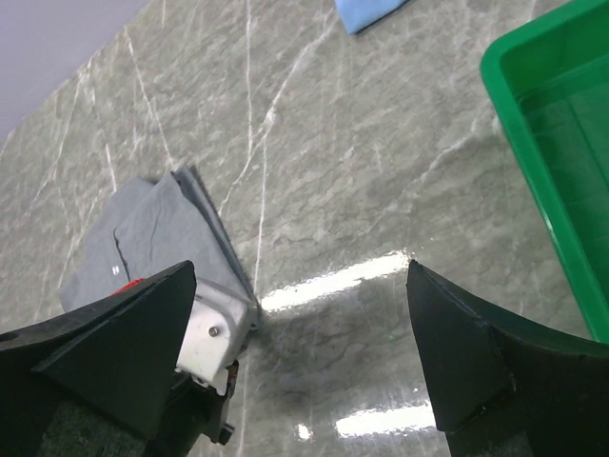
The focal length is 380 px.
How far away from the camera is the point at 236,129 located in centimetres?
41.3

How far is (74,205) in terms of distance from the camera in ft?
1.835

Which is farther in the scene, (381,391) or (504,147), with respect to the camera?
(381,391)

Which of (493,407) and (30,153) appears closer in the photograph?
(493,407)

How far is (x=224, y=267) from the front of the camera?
1.241 feet

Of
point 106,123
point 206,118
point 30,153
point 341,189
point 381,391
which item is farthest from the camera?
point 30,153

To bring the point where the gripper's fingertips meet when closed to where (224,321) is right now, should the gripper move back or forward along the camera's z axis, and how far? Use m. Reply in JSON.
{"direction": "forward", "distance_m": 0.047}

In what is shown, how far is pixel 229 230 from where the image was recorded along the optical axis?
0.401 m

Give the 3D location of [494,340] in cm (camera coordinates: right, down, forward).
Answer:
(3.8, 2.4, 7.8)

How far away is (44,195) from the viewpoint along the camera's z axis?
609 mm

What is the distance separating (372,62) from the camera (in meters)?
0.339

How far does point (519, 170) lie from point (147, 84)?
467mm

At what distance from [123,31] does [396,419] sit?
61.5 centimetres

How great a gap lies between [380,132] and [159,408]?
0.276 m

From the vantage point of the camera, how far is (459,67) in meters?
0.300

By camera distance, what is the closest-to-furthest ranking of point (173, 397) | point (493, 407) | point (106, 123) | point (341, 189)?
1. point (493, 407)
2. point (173, 397)
3. point (341, 189)
4. point (106, 123)

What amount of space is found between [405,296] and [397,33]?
0.230 m

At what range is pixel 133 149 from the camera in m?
0.502

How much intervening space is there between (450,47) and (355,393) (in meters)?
0.298

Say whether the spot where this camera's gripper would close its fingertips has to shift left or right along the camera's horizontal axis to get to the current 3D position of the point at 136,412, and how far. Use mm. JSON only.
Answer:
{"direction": "left", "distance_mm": 43}

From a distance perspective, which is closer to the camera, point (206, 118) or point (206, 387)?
point (206, 387)

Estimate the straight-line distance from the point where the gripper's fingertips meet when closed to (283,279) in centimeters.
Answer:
21.5

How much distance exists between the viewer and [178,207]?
1.369ft

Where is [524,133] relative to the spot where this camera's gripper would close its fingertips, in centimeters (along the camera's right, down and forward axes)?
(12.9, -7.3, 6.7)

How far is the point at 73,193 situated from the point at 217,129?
0.296 m

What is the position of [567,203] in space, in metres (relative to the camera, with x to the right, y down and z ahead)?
(0.175, -0.016, 0.254)

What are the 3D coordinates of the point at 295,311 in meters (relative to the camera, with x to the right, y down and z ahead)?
(-0.015, 0.079, 0.349)
